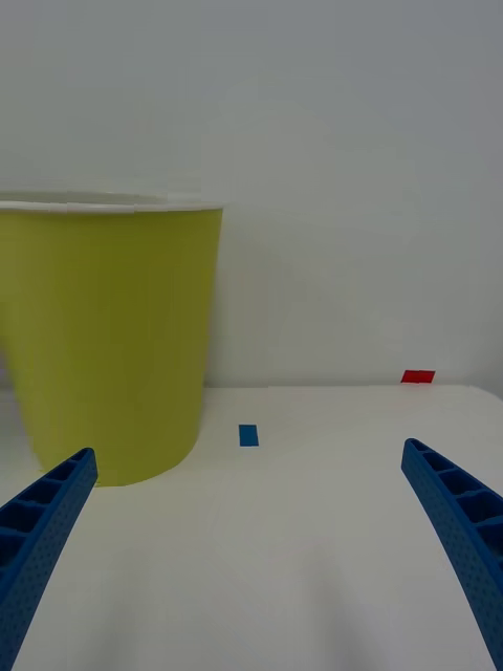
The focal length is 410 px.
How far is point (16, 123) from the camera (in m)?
0.387
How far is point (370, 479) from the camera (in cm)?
36.8
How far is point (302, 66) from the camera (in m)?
0.394
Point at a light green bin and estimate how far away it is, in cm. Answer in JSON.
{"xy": [110, 336], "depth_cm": 28.5}
